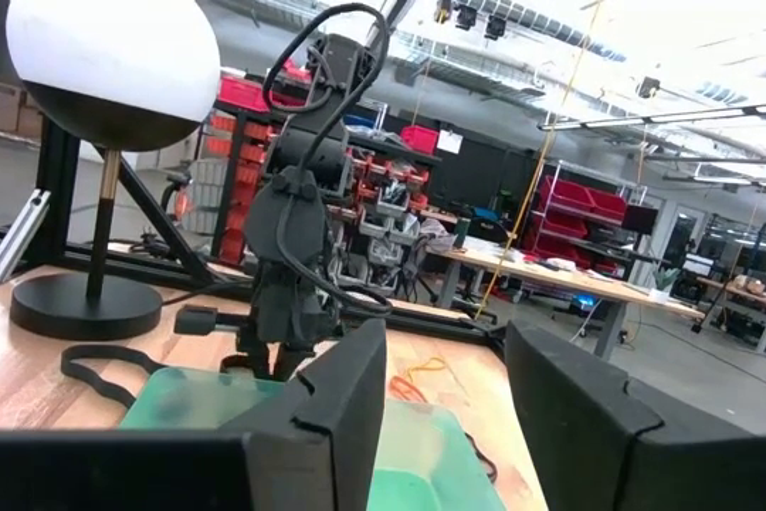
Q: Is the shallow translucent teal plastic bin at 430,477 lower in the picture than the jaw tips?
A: Yes.
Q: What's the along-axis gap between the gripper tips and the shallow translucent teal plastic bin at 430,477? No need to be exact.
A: Approx. 23 centimeters.
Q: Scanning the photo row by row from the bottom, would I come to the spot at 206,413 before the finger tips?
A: Yes.
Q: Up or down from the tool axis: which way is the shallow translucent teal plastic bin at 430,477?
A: Down.
